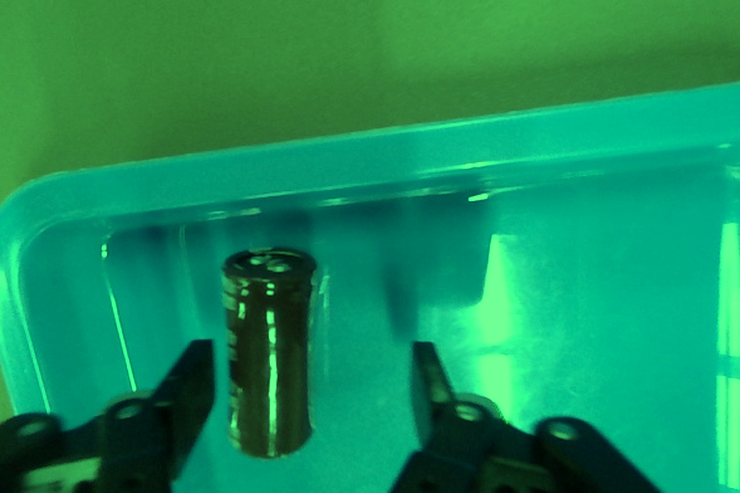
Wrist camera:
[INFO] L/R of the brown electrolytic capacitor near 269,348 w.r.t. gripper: left
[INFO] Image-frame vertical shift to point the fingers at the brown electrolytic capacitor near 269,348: up
